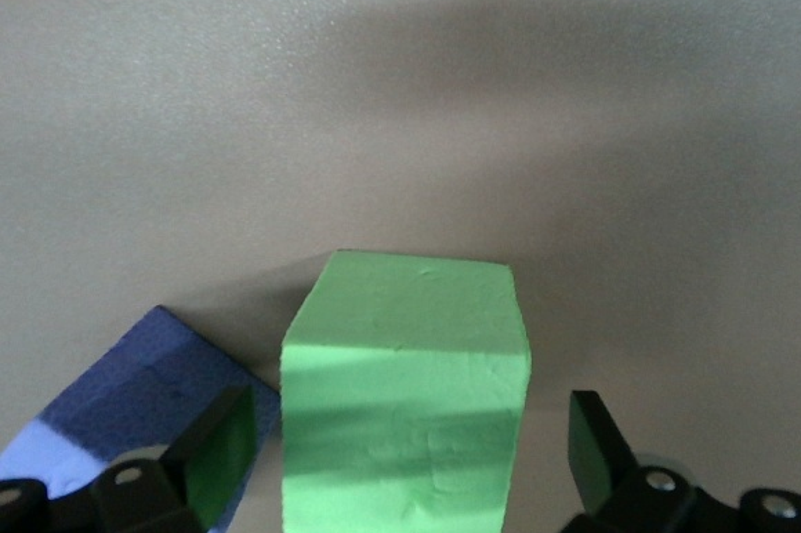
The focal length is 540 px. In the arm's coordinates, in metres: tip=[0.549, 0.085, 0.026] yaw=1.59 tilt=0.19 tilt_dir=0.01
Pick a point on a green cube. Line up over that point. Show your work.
Green cube: at (406, 395)
Spot straight below the gripper: (412, 416)
Gap right in the picture: about 0.002 m
Gap up in the picture: about 0.027 m
Picture right, in the arm's axes = (cos(yaw), sin(yaw)) = (cos(1.59), sin(1.59)) = (-0.019, 1.000)
Picture up, in the arm's axes = (-sin(yaw), cos(yaw)) = (-1.000, -0.019)
Move = gap right * picture right + gap up * picture up = 0.002 * (-0.019, 1.000) + 0.027 * (-1.000, -0.019) = (-0.027, 0.001) m
Target = tip + move = (0.549, 0.085) + (-0.027, 0.001) = (0.522, 0.086) m
Distance to move = sqrt((-0.027)^2 + 0.001^2) = 0.027 m
Lined up before moving (within 0.02 m)? 0.027 >= 0.02, so no
